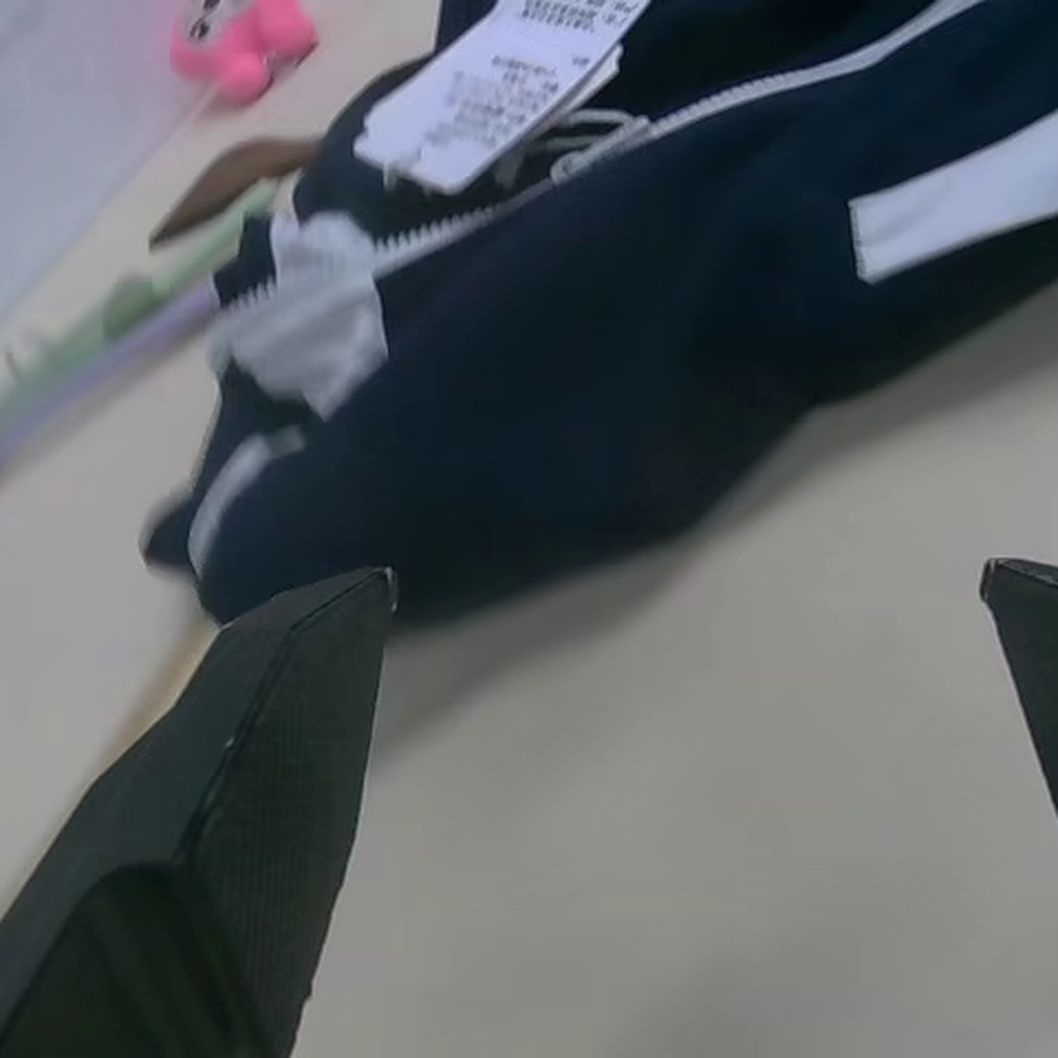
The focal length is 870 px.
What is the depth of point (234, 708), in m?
0.066
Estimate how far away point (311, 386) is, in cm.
24.1
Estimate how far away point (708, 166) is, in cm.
19.5
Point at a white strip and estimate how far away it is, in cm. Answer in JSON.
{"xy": [256, 452], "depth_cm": 22.2}
